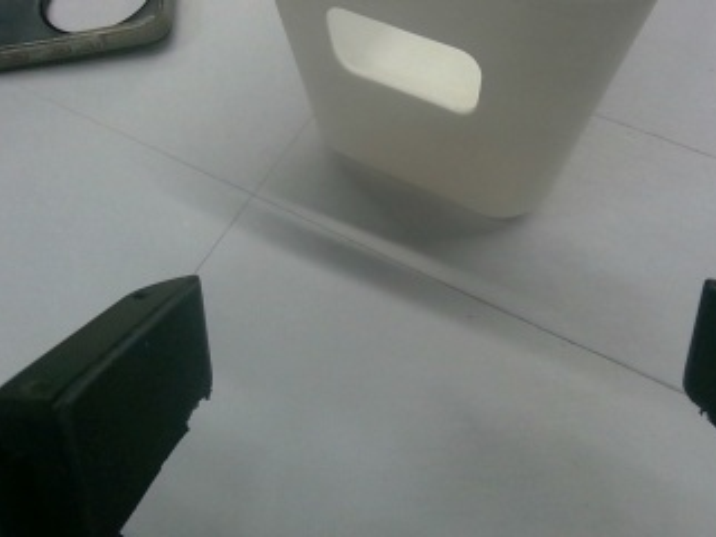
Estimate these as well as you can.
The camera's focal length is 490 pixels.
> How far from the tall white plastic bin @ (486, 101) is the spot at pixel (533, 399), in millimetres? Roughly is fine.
89 millimetres.
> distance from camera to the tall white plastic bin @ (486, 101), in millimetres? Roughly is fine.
113 millimetres.
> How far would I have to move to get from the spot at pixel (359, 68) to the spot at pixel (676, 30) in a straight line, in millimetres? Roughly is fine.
164 millimetres.
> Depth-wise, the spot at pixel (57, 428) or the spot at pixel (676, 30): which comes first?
The spot at pixel (57, 428).
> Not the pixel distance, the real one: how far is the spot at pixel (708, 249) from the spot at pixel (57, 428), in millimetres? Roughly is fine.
188 millimetres.
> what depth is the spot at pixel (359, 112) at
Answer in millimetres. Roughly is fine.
148 millimetres.
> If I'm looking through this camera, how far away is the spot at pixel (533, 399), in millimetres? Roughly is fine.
145 millimetres.
